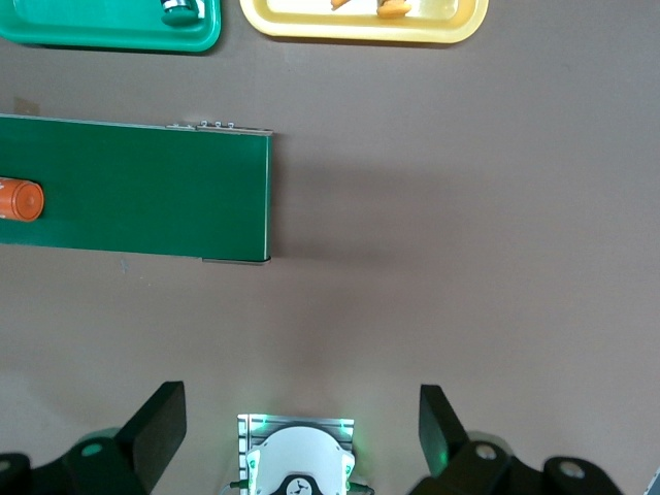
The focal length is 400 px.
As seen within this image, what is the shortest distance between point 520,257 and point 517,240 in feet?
0.09

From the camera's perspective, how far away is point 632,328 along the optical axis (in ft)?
1.97

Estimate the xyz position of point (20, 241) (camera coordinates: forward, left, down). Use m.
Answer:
(0.470, 0.372, -0.009)

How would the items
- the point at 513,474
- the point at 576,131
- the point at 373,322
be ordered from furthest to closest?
the point at 373,322
the point at 576,131
the point at 513,474

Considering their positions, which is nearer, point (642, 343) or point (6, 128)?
point (6, 128)

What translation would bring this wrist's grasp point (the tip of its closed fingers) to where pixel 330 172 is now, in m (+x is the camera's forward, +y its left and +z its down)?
(0.349, -0.008, -0.158)

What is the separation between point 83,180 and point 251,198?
0.19 metres

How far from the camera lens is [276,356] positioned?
62.1cm

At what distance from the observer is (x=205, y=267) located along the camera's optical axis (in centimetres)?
56.4

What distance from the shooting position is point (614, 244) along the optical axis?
1.807 ft

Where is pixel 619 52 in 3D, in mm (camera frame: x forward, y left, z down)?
(460, -333, -229)

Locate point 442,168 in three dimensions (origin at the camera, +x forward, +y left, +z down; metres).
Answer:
(0.511, -0.141, -0.104)

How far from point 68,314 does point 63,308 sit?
0.034 feet

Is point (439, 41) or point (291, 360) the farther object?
point (291, 360)

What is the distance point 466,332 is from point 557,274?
6.03 inches

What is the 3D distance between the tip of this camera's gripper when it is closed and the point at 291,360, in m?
0.48

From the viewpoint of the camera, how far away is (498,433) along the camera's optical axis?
26.82 inches

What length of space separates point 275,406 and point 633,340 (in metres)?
0.57

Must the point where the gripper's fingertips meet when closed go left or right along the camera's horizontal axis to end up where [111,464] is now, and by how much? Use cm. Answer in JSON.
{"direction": "left", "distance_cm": 4.5}

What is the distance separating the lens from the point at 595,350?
616 millimetres

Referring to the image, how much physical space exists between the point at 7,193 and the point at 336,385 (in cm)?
49.9

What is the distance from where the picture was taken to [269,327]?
0.60 meters

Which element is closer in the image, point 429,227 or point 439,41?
point 439,41

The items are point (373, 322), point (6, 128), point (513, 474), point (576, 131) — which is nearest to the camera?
point (513, 474)

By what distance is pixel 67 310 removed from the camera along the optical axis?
590mm

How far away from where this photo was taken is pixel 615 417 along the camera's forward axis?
0.67m

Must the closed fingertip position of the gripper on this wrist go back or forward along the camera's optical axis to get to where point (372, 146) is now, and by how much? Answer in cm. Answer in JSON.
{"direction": "forward", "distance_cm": 33.7}
